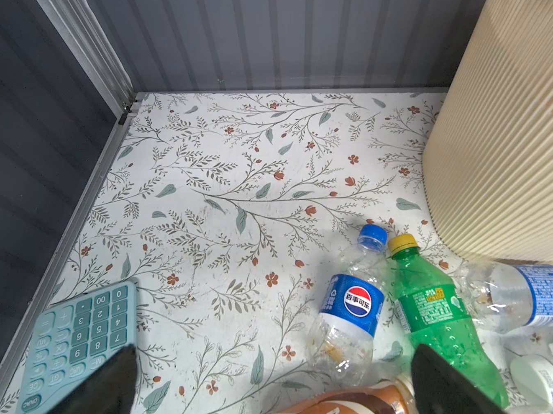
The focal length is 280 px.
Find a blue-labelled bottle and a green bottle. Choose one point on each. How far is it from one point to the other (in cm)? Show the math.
Blue-labelled bottle: at (344, 325), depth ≈ 25.7 cm
Green bottle: at (429, 305), depth ≈ 26.1 cm
Difference in the image plane ≈ 8.3 cm
Depth difference = 26.1 - 25.7 = 0.4 cm
Total distance = sqrt(difference in the image plane^2 + depth difference^2) = sqrt(8.3^2 + 0.4^2) = 8.3 cm
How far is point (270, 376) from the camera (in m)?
0.294
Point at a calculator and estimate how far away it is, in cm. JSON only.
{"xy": [85, 327], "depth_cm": 31.5}
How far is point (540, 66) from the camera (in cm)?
18.1
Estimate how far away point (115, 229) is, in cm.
39.8
